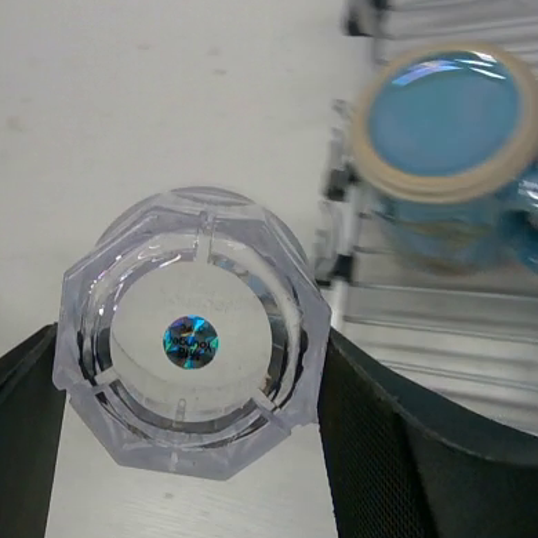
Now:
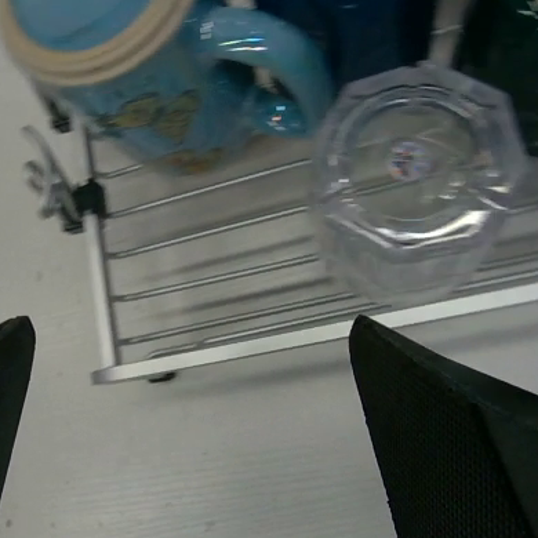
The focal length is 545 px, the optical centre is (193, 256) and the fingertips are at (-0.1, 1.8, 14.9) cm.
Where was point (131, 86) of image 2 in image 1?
[444, 212]
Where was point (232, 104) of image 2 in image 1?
[506, 236]
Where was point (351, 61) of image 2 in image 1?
out of view
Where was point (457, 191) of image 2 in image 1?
out of view
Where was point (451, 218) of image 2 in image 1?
out of view
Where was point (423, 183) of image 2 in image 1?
out of view
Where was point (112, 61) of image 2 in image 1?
[440, 192]
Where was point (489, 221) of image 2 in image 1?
out of view
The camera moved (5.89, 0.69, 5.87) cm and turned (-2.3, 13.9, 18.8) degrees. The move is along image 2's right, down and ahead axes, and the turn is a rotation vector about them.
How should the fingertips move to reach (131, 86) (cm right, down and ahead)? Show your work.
Same point in image 1: (444, 212)
Lens distortion: small
Corrected for the turn = (444, 212) rotated by (2.3, -13.9, -18.8) degrees = (272, 141)
Disparity in x = 272 - 131 = 141 px
Pixels from centre = 272 - 193 = 79 px
Depth = (focal length · move right - pixels from centre · move ahead) / disparity = (545 · 5.89 - 79 · 5.87) / 141 = (3210.05 - 463.73) / 141 = 2746.32 / 141 = 19.5 cm
Right of the camera = (x - centre x) · depth / focal length = (131 - 193) · 19.5 / 545 = -2.2 cm
Down from the camera = (y - centre y) · depth / focal length = (86 - 256) · 19.5 / 545 = -6.1 cm
Offset = (right, down, depth) - fingertips = (-2.2, -6.1, 19.5) - (-0.1, 1.8, 14.9) = (-2.1, -7.9, 4.6) cm
Between the fingers? no
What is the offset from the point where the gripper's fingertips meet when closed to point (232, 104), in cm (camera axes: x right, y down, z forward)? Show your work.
Same point in image 1: (506, 236)
Lens distortion: small
Corrected for the turn = (506, 236) rotated by (2.3, -13.9, -18.8) degrees = (329, 147)
Disparity in x = 329 - 232 = 97 px
Pixels from centre = 329 - 193 = 136 px
Depth = (focal length · move right - pixels from centre · move ahead) / disparity = (545 · 5.89 - 136 · 5.87) / 97 = (3210.05 - 798.32) / 97 = 2411.73 / 97 = 24.9 cm
Right of the camera = (x - centre x) · depth / focal length = (232 - 193) · 24.9 / 545 = 1.8 cm
Down from the camera = (y - centre y) · depth / focal length = (104 - 256) · 24.9 / 545 = -6.9 cm
Offset = (right, down, depth) - fingertips = (1.8, -6.9, 24.9) - (-0.1, 1.8, 14.9) = (1.9, -8.7, 10.0) cm
Between the fingers? no
